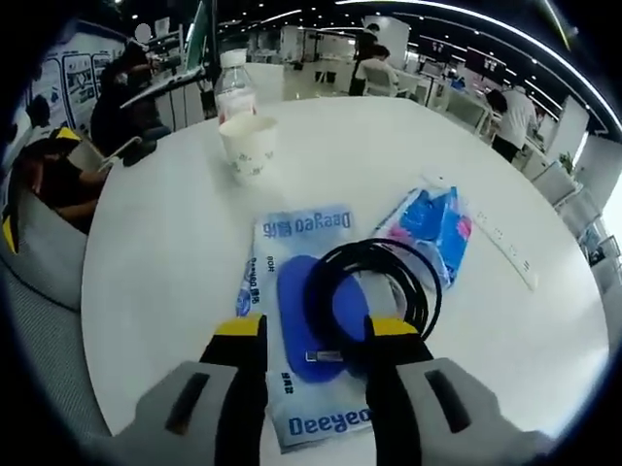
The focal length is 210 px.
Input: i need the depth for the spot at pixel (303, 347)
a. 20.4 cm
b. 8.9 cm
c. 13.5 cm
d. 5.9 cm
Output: c.
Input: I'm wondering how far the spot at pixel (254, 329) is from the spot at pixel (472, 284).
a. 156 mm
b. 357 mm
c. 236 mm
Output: c.
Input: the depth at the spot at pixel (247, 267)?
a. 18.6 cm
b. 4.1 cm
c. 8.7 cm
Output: a.
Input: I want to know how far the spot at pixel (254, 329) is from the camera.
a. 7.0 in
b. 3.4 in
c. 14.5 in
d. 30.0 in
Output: b.
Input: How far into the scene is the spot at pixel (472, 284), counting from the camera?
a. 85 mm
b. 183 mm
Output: b.
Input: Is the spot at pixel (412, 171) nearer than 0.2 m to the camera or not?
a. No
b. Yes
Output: a.
